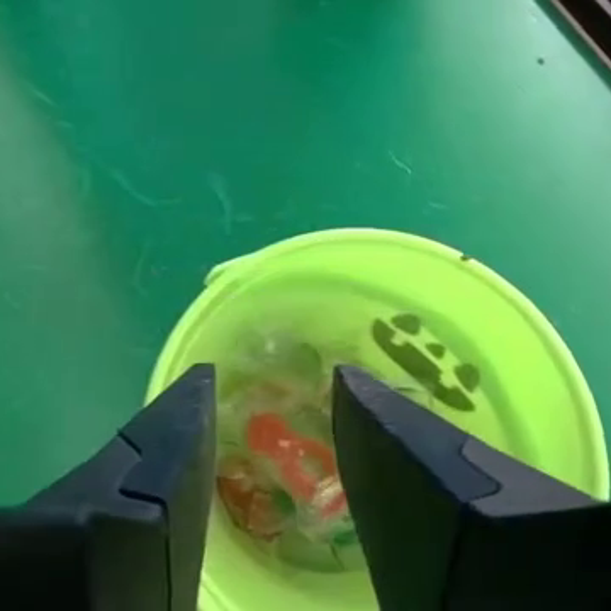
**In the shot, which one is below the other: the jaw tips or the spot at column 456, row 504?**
the spot at column 456, row 504

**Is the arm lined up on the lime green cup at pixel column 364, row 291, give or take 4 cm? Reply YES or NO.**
NO

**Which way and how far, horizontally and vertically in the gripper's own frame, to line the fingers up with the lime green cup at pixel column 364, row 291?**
right by 4.5 cm, then down by 2.3 cm

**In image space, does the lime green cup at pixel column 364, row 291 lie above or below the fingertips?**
above

